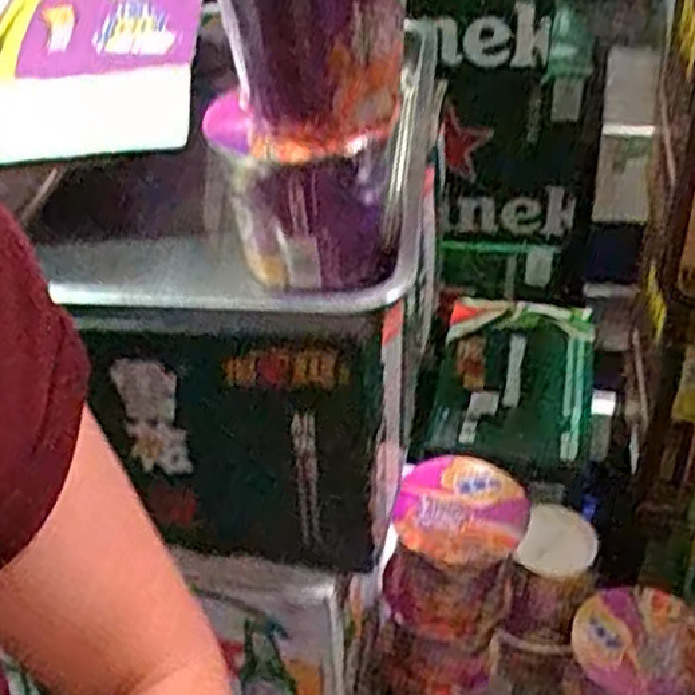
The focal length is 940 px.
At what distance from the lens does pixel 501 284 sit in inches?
51.15

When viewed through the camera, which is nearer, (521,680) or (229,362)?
(229,362)

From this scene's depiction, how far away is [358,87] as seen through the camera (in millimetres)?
487

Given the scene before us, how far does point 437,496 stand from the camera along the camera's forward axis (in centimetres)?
77.6

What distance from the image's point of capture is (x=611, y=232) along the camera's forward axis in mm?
1200

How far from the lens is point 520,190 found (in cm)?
122.0

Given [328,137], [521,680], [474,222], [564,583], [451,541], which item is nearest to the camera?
[328,137]

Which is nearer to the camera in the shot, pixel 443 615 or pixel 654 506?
pixel 443 615

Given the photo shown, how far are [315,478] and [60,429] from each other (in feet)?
1.123

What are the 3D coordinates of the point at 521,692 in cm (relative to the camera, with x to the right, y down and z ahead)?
(17.3, 34.4, 93.5)

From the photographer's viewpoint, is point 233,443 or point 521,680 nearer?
point 233,443

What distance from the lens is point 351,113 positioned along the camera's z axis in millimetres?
488

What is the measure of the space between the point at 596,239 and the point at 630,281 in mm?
69

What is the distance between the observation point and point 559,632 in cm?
85.6

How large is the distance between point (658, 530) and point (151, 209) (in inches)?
29.13

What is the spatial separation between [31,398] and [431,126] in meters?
0.528

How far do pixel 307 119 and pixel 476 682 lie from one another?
0.607 m

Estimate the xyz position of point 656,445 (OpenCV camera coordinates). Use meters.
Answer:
(0.400, 0.127, 1.239)

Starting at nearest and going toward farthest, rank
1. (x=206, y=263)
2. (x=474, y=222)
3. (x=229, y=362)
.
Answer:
1. (x=229, y=362)
2. (x=206, y=263)
3. (x=474, y=222)

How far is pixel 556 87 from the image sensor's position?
1.128 metres

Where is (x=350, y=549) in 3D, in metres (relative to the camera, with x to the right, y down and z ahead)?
(0.002, 0.138, 0.639)

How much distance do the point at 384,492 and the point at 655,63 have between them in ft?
2.165

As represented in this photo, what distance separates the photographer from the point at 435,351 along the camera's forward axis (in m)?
1.162
